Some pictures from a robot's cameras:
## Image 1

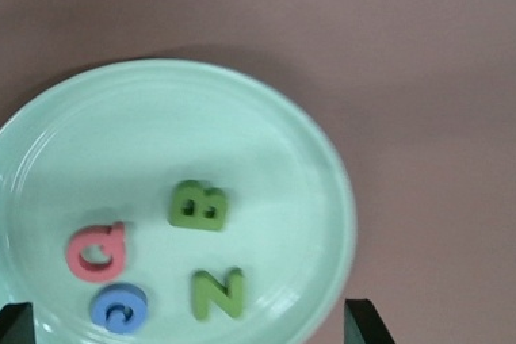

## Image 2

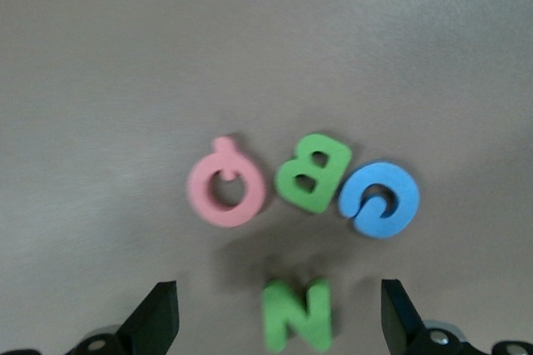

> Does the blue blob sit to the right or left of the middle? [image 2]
right
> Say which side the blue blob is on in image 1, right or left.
left
